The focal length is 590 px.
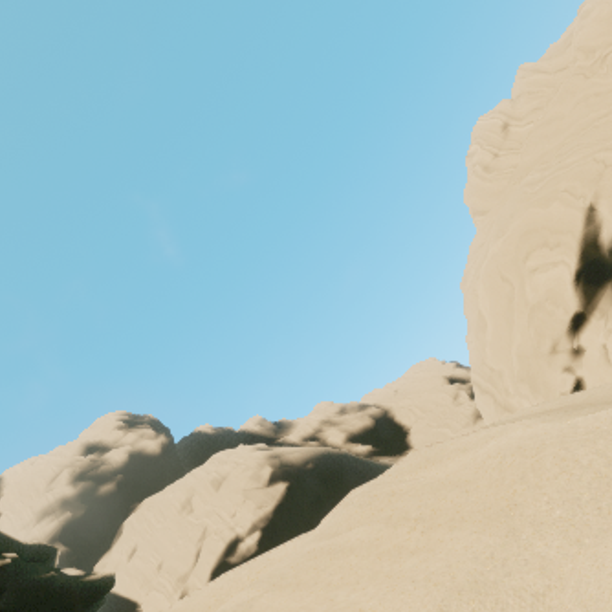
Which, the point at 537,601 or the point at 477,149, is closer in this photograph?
the point at 537,601

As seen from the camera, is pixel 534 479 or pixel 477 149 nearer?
pixel 534 479

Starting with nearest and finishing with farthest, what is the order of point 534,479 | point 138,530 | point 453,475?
point 534,479 → point 453,475 → point 138,530

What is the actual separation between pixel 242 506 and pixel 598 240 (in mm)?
44125

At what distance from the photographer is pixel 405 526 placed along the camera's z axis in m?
2.21

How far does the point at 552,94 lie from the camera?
158 ft

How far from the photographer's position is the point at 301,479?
220ft

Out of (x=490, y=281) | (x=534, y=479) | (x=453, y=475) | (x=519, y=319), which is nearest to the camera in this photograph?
(x=534, y=479)

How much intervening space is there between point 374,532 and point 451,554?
0.51m

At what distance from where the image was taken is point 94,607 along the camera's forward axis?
1359cm

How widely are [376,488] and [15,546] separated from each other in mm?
18389

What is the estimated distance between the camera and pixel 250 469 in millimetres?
66272

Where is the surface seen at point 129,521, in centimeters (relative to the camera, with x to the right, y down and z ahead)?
(-2130, 2606, 6840)

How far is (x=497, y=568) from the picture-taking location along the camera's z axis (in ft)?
5.52

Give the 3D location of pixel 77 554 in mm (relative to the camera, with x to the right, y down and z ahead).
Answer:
(-26981, 29480, 66776)

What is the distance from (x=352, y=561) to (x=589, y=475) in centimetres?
94

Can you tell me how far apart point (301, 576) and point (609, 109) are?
44111 millimetres

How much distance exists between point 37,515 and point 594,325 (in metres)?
66.6

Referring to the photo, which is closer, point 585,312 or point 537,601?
point 537,601

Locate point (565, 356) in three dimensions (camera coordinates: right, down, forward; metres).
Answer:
(14.50, 2.95, 33.09)

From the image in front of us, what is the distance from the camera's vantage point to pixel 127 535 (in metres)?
67.1

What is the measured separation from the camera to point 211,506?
6362cm

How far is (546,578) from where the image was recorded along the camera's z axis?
1575 mm
